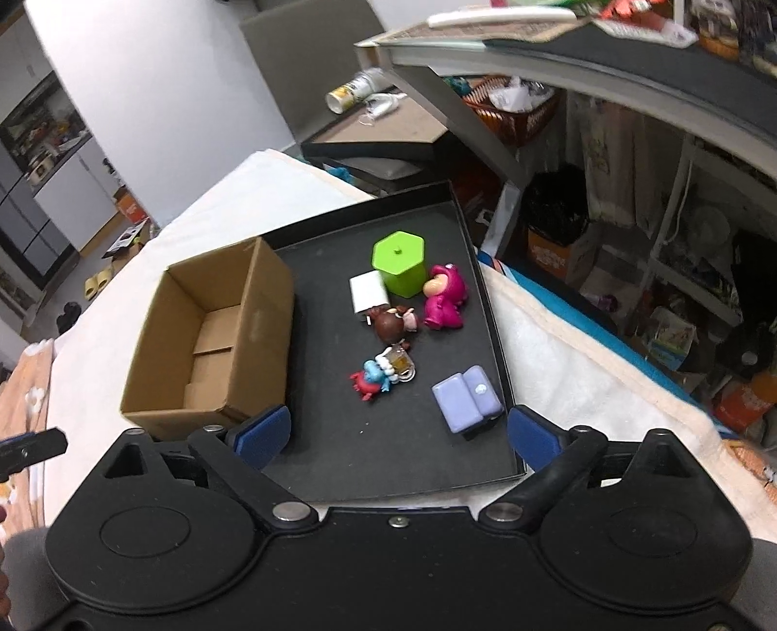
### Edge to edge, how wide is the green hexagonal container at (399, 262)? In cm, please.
5.5 cm.

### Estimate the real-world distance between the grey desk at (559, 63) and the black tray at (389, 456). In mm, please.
369 mm.

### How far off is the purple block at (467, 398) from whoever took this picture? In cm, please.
28.4 cm.

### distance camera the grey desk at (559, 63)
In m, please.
0.210 m.

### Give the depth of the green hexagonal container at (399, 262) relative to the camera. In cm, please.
36.8 cm.

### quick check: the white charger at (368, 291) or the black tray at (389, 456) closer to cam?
The black tray.

